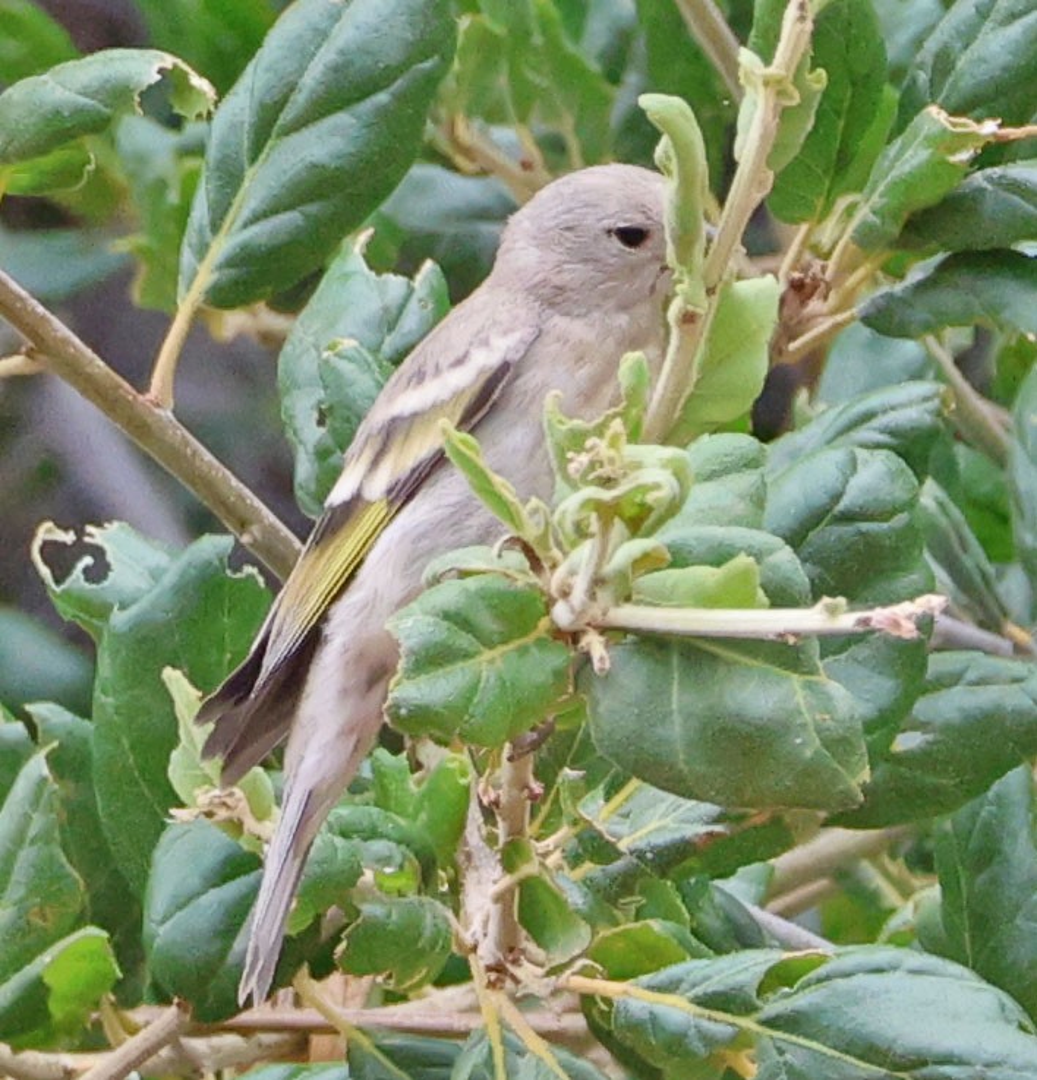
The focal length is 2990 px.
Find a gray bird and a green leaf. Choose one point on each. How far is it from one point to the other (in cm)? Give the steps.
Gray bird: pixel (428, 505), depth ≈ 41.5 cm
Green leaf: pixel (141, 698), depth ≈ 36.1 cm
Difference in the image plane ≈ 4.1 cm
Depth difference = 41.5 - 36.1 = 5.4 cm
Distance = √(difference in the image plane² + depth difference²) = √(4.1² + 5.4²) = 6.8 cm
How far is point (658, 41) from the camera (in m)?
0.442
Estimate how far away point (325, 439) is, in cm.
39.6
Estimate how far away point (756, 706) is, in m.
0.285
